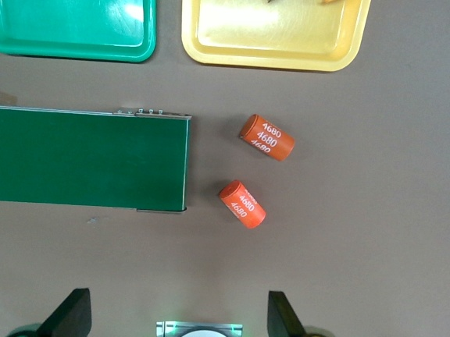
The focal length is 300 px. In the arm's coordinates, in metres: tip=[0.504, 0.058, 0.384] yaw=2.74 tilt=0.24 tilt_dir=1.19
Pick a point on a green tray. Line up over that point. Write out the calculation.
Green tray: pixel (114, 30)
Where the gripper would land: (191, 144)
Offset right in the image ≈ -0.114 m
Offset up in the image ≈ 0.179 m
Image right, in the arm's axes = (cos(yaw), sin(yaw)) = (cos(2.74), sin(2.74)) = (-0.920, 0.391)
Image up, in the arm's axes = (-sin(yaw), cos(yaw)) = (-0.391, -0.920)
Move = offset right × image right + offset up × image up = -0.114 × (-0.920, 0.391) + 0.179 × (-0.391, -0.920) = (0.035, -0.209) m
Goal = tip + move = (0.504, 0.058) + (0.035, -0.209) = (0.539, -0.151) m
Length of the move = √(0.035² + (-0.209)²) = 0.212 m
Lined up before the move (within 0.02 m)? 0.212 ≥ 0.02, so no
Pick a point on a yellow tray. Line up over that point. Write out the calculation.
Yellow tray: pixel (280, 34)
Where the gripper would land: (191, 144)
Offset right in the image ≈ 0.140 m
Offset up in the image ≈ 0.172 m
Image right, in the arm's axes = (cos(yaw), sin(yaw)) = (cos(2.74), sin(2.74)) = (-0.920, 0.391)
Image up, in the arm's axes = (-sin(yaw), cos(yaw)) = (-0.391, -0.920)
Move = offset right × image right + offset up × image up = 0.140 × (-0.920, 0.391) + 0.172 × (-0.391, -0.920) = (-0.196, -0.103) m
Goal = tip + move = (0.504, 0.058) + (-0.196, -0.103) = (0.308, -0.045) m
Length of the move = √((-0.196)² + (-0.103)²) = 0.221 m
Lined up before the move (within 0.02 m)? 0.221 ≥ 0.02, so no
